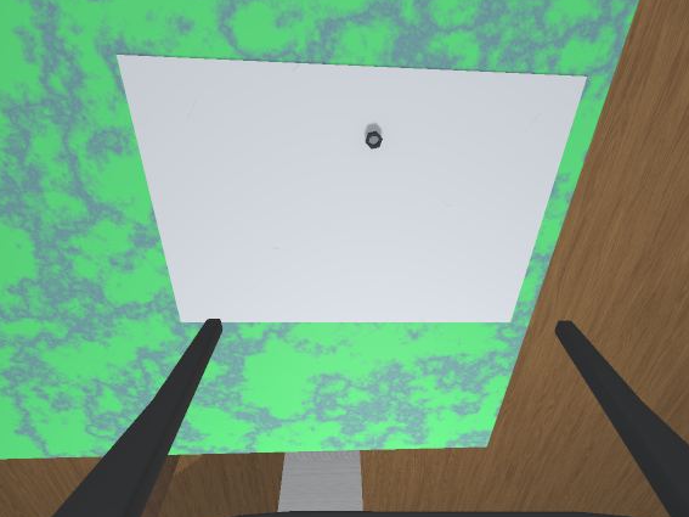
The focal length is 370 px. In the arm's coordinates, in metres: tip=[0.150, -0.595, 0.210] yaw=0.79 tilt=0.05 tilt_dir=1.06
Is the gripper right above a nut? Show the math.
Nut: at (373, 145)
Where the gripper would land: (356, 137)
Error right in the picture ≈ 0.016 m
Error up in the picture ≈ -0.006 m
Picture right, in the arm's axes = (cos(yaw), sin(yaw)) = (cos(0.79), sin(0.79)) = (0.704, 0.710)
Picture up, in the arm's axes = (-sin(yaw), cos(yaw)) = (-0.710, 0.704)
Move = error right · picture right + error up · picture up = 0.016 · (0.704, 0.710) + (-0.006) · (-0.710, 0.704) = (0.016, 0.007) m
New position = tip + move = (0.150, -0.595) + (0.016, 0.007) = (0.166, -0.588) m
Length of the move = √(0.016² + 0.007²) = 0.017 m
Lined up (within 0.02 m)? 0.017 < 0.02, so yes
